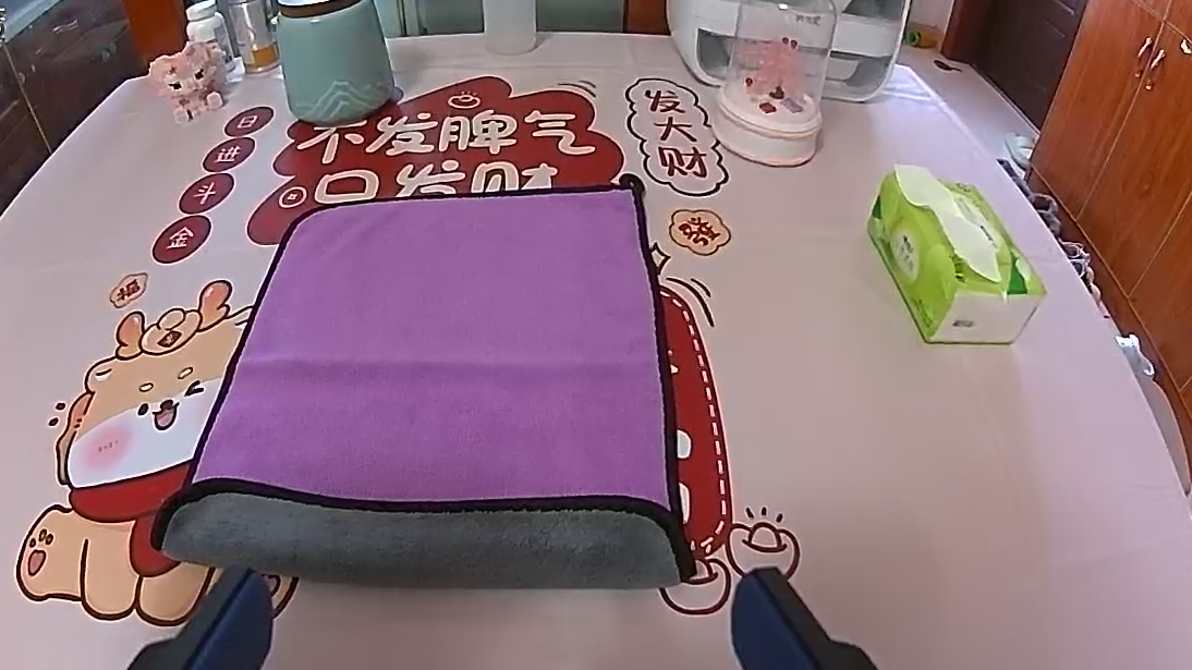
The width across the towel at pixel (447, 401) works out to 29.5 cm.
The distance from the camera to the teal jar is 58.4 cm.
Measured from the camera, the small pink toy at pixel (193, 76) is 64.8 cm away.
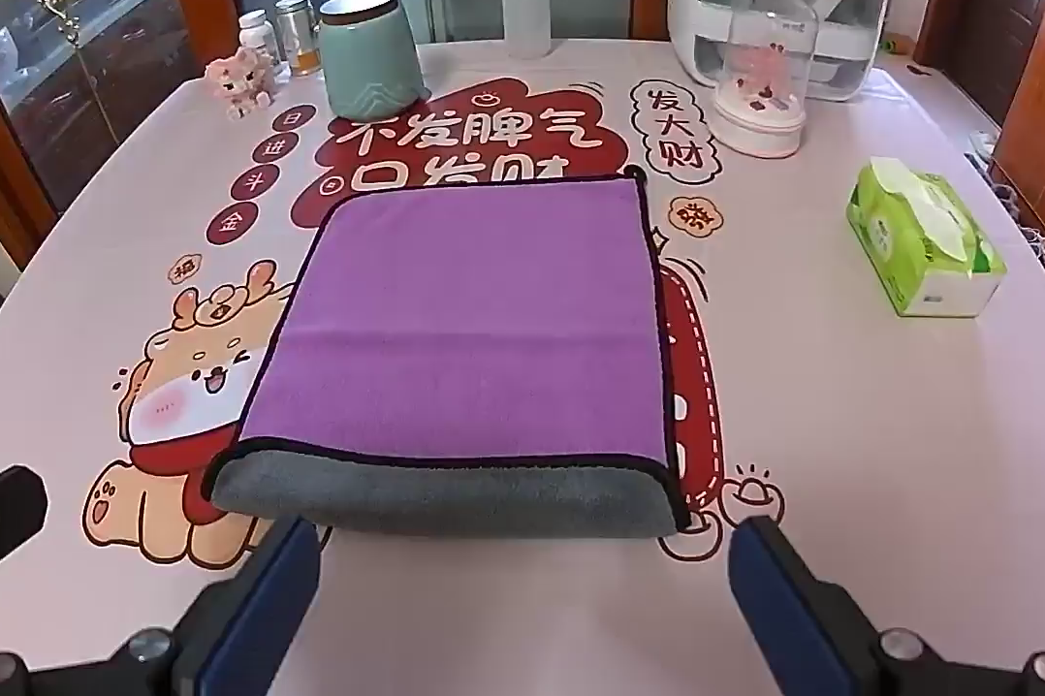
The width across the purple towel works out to 29.0 cm.
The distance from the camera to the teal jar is 57.7 cm.
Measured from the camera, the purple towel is 40.0 cm away.
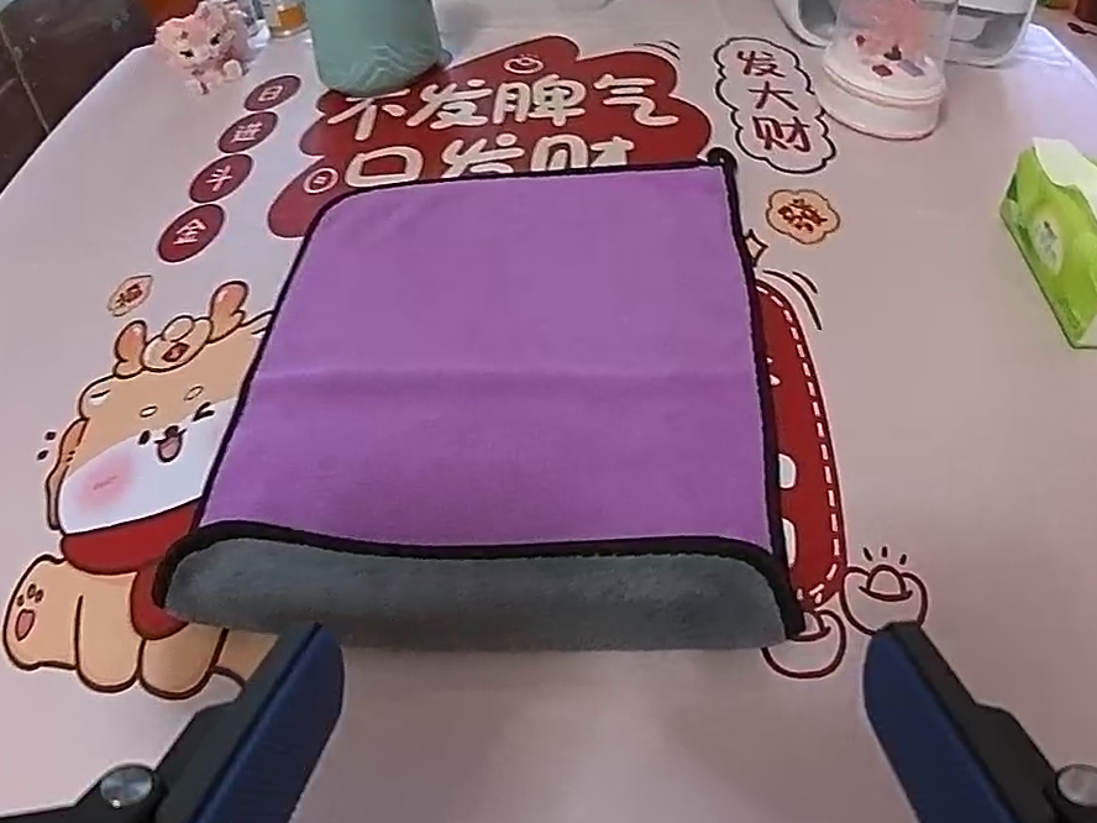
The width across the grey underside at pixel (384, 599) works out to 3.9 cm.
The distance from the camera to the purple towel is 38.1 cm.
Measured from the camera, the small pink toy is 59.9 cm away.
